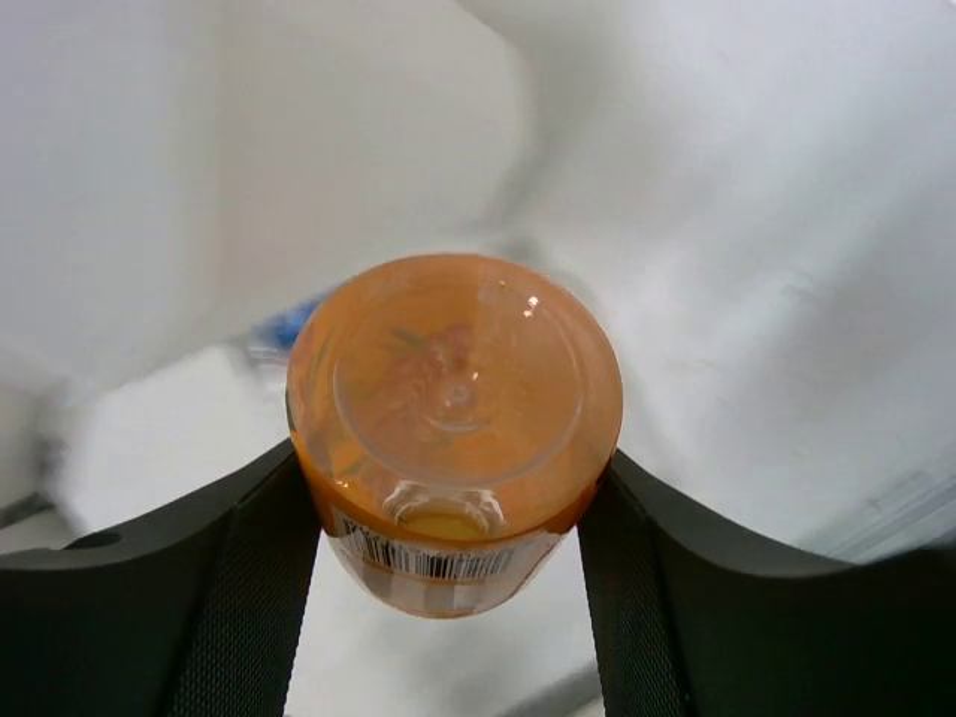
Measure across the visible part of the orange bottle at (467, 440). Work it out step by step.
True size ≈ 6.3 cm
Edge pixels: (315, 313), (570, 526)
Size in pixels = sqrt((570 - 315)^2 + (526 - 313)^2) = 332 px
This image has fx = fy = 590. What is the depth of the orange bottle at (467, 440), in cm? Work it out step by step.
Depth = focal length * true size / size in pixels = 590 * 6.3 / 332 = 11.2 cm
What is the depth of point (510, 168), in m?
0.41
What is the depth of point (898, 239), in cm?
31.9
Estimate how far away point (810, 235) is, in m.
0.34
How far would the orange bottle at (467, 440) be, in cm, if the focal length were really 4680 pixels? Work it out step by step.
Depth = focal length * true size / size in pixels = 4680 * 6.3 / 332 = 88.8 cm
